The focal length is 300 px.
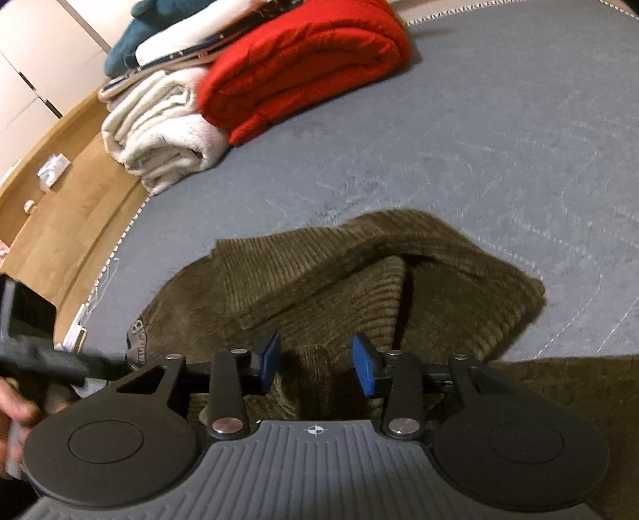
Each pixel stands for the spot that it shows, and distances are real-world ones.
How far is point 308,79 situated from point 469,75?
384 mm

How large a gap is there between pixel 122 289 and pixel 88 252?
0.408 metres

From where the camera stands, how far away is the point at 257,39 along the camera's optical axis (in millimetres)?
545

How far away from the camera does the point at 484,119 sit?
12.82 inches

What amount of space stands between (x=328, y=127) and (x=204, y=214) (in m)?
0.344

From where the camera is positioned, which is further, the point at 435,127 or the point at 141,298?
the point at 141,298

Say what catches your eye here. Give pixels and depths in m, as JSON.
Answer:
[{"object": "pants", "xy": [360, 280], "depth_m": 0.256}, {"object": "folded red blanket", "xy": [304, 64], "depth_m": 0.577}]

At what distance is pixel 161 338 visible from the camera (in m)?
0.417

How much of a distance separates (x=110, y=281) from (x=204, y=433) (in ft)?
3.479

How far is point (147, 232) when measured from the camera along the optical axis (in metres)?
0.897

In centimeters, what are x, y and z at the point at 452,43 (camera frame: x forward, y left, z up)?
(53.4, -33.9, 56.9)

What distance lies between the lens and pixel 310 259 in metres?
0.297

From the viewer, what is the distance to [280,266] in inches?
12.72

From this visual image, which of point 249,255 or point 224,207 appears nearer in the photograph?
point 249,255

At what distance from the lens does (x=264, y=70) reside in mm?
591

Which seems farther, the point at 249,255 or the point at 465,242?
the point at 249,255

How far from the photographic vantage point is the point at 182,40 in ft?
2.119

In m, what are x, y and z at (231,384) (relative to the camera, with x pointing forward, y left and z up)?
(0.076, 0.024, -0.031)
